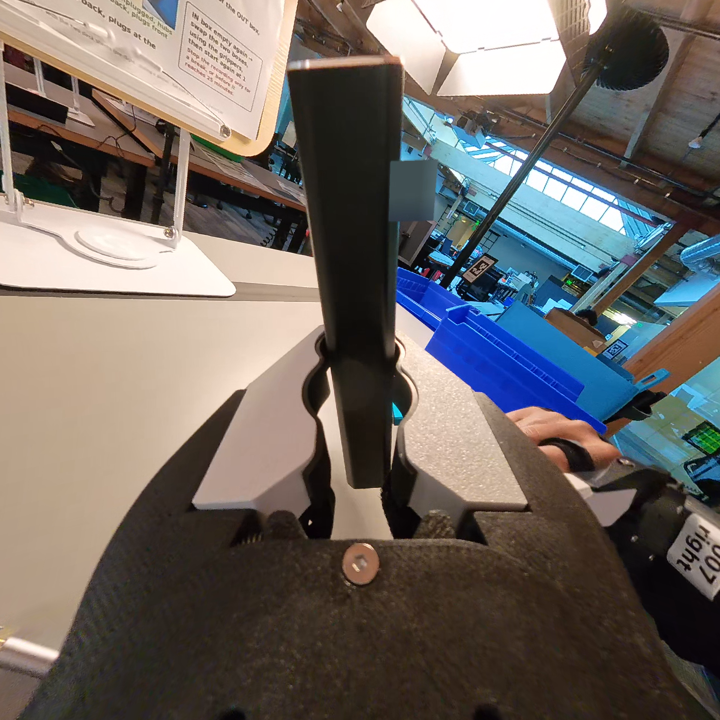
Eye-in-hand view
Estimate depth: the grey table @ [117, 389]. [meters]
0.214m
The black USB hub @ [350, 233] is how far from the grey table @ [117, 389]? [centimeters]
22.4cm
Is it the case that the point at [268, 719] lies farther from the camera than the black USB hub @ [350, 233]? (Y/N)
N
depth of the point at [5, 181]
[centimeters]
27.7cm
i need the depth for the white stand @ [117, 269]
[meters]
0.312m
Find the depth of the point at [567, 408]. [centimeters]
44.4cm
